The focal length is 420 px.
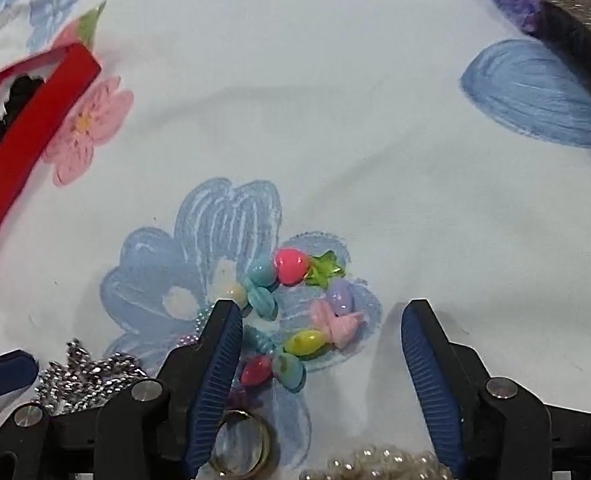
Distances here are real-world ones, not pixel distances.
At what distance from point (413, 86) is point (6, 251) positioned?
0.788 feet

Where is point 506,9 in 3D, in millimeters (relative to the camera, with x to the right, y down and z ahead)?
(101, -109, 158)

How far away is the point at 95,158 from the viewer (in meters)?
0.210

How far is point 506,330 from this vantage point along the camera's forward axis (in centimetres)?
10.7

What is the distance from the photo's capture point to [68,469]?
0.228ft

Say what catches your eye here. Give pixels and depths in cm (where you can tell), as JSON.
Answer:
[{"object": "beaded bracelet", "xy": [291, 325]}, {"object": "ring", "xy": [244, 450]}, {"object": "silver chain", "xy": [84, 379]}, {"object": "flowered cloth", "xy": [376, 159], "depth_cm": 14.5}]

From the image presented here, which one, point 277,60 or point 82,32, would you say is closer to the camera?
point 277,60

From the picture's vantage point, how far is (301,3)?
199mm

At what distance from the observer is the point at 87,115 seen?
23.6 centimetres

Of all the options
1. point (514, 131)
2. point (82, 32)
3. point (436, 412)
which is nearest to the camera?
point (436, 412)

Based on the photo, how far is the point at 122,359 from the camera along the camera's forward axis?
15.0 cm

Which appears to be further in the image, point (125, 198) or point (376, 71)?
point (125, 198)

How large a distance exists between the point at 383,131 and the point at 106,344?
0.455 ft

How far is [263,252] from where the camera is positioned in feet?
0.480

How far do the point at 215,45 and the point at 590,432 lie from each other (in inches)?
9.17

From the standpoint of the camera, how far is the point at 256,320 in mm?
137

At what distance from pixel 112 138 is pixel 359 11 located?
0.148 metres

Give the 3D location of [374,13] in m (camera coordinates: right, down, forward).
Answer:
(0.038, -0.110, 0.180)
